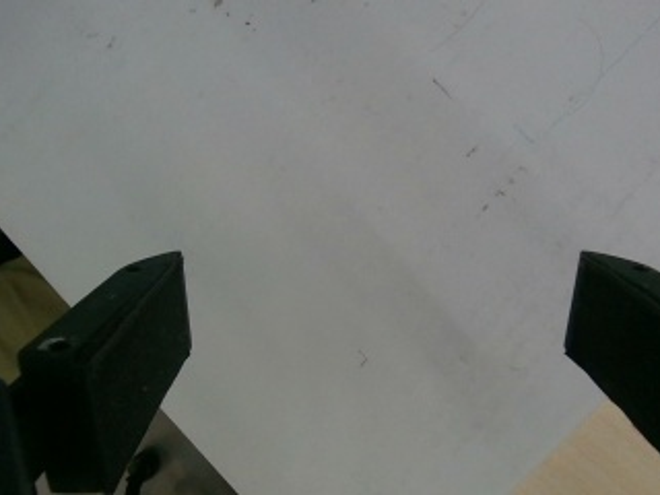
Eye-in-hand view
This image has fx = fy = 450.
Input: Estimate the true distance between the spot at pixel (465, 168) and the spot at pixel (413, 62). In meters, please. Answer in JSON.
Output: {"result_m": 0.066}
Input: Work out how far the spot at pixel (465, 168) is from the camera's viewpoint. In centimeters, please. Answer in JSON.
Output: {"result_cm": 24.4}
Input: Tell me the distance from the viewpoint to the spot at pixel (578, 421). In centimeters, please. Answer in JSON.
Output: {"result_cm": 23.1}
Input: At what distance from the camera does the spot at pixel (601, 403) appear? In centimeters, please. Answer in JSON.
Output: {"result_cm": 23.0}
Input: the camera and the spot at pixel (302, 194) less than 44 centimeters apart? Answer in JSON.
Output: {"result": true}
